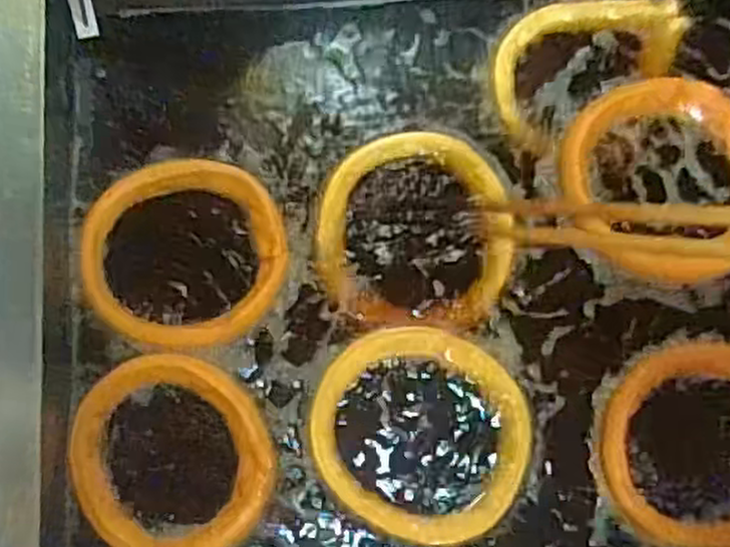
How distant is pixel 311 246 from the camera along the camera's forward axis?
0.626 m

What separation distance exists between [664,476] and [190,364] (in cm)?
37.3

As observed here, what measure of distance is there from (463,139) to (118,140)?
29.3cm

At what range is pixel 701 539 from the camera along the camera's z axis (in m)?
0.591

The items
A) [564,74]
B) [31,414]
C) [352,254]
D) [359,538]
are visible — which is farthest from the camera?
[564,74]

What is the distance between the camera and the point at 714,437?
2.018 feet

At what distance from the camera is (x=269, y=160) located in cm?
64.1

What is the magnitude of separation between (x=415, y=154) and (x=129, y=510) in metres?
0.369

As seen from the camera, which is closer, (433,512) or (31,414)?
(31,414)

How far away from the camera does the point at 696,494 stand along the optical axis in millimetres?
604

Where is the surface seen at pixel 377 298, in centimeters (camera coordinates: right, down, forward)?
(0.8, 2.1, 61.9)

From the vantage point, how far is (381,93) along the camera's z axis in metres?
0.671

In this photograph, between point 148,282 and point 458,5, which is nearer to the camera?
point 148,282

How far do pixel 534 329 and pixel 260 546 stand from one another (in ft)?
0.901

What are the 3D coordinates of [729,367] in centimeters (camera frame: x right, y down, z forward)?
(27.5, 7.5, 62.8)

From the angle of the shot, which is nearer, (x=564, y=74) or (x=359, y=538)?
(x=359, y=538)

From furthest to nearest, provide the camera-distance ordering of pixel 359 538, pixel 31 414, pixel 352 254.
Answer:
1. pixel 352 254
2. pixel 359 538
3. pixel 31 414

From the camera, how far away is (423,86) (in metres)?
0.677

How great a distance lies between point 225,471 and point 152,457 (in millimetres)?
57

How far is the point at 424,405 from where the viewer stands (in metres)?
0.592

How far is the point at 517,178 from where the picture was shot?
661 mm

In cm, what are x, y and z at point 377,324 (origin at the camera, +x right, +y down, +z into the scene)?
(0.8, 4.1, 61.1)

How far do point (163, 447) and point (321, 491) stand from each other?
0.126 meters
